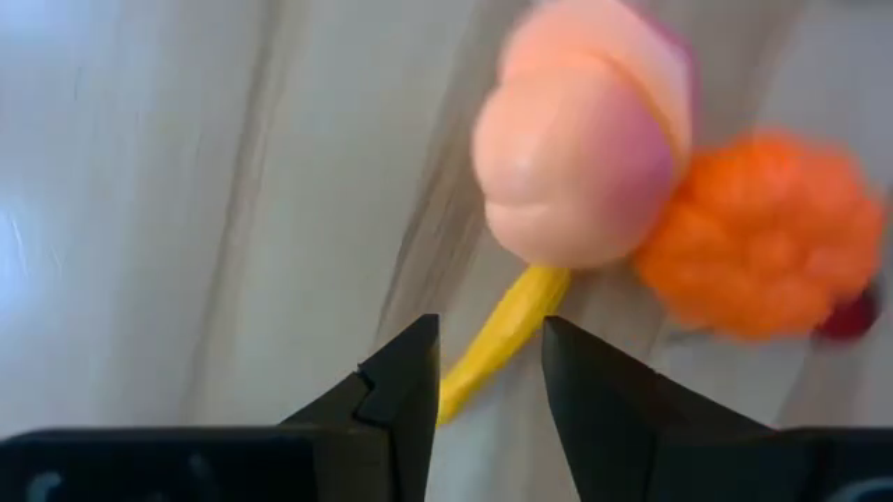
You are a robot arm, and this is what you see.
<question>Would the orange bumpy berry be in the half of this photo touching the neighbouring image if the neighbour went on the left?</question>
<answer>no</answer>
<question>Sweeping left in the camera image, does the gripper travel toward or away from the orange bumpy berry?</question>
<answer>away from</answer>
